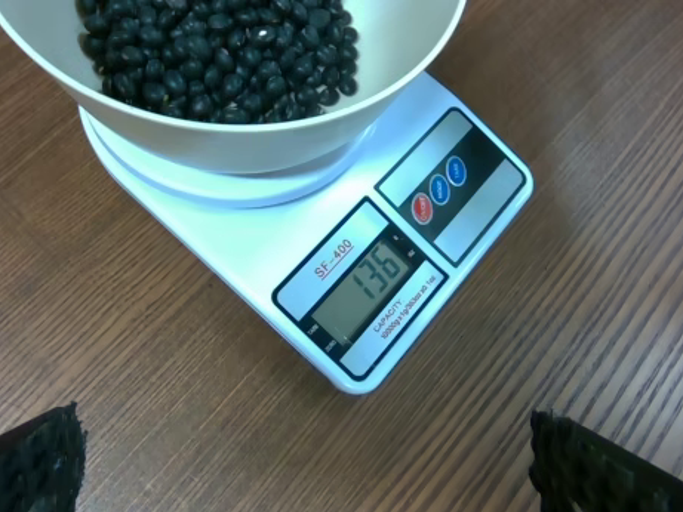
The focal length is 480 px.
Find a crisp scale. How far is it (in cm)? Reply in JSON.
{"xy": [348, 238], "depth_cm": 22.3}
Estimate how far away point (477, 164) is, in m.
0.246
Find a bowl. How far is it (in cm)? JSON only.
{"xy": [403, 27], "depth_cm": 20.5}
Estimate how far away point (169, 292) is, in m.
0.228
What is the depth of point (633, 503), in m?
0.069
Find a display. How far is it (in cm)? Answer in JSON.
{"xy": [371, 281], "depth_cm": 22.2}
